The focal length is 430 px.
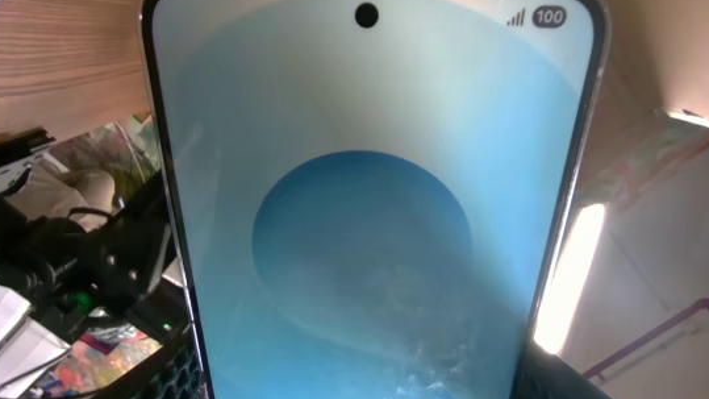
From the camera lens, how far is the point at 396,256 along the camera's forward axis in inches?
3.23

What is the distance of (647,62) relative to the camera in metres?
0.782

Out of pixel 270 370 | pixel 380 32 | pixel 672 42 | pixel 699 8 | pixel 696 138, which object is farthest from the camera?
pixel 696 138

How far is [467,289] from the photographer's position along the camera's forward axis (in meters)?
0.083

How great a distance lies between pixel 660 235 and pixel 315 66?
2876 mm

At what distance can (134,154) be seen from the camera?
7.577 ft

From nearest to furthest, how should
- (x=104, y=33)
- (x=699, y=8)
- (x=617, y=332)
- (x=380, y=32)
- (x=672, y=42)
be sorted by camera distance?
(x=380, y=32)
(x=104, y=33)
(x=699, y=8)
(x=672, y=42)
(x=617, y=332)

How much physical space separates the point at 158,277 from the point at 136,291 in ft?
0.075

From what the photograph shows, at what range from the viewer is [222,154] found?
0.075 metres

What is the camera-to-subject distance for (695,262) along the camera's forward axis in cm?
220.3

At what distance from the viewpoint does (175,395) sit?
8.4cm

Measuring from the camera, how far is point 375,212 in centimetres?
7.9

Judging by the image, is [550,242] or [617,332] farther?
[617,332]

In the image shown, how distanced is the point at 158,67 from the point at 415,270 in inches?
2.25

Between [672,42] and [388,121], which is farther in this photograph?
[672,42]

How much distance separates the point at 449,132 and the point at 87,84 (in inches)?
24.77

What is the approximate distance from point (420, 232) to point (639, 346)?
2.680m

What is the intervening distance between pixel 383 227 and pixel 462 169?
1.8 centimetres

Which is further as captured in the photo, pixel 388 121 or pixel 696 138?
pixel 696 138

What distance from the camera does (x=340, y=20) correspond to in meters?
0.065

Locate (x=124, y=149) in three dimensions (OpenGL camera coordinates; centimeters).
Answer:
(-122.0, 26.4, -228.0)

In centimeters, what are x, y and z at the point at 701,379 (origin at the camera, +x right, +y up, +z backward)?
(170.0, -88.2, -201.2)

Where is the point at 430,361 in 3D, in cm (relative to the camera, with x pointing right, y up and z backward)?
(1.7, -3.5, -9.1)
